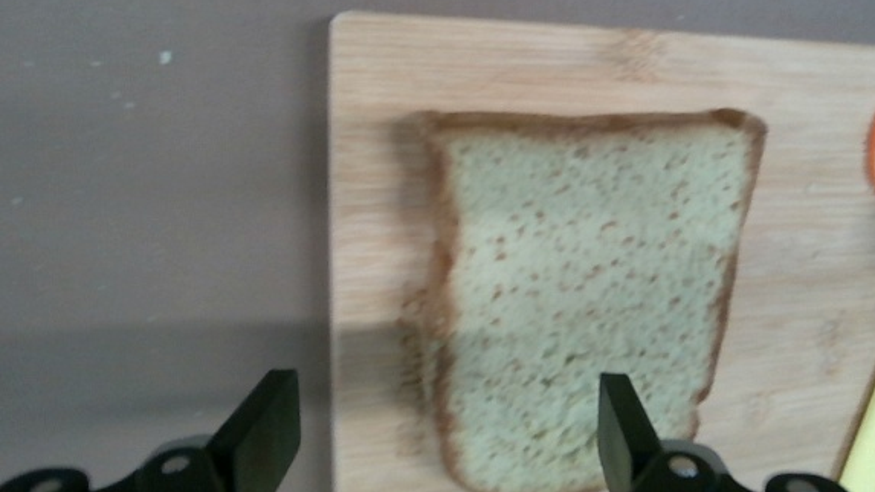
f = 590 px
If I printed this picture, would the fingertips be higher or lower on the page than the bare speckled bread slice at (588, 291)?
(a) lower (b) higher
a
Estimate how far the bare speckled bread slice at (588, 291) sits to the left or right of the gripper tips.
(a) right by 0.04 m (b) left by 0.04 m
a
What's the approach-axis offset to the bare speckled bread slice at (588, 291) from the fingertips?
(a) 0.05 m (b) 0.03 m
b
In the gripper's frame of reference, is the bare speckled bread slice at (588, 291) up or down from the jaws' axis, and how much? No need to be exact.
Up by 0.02 m
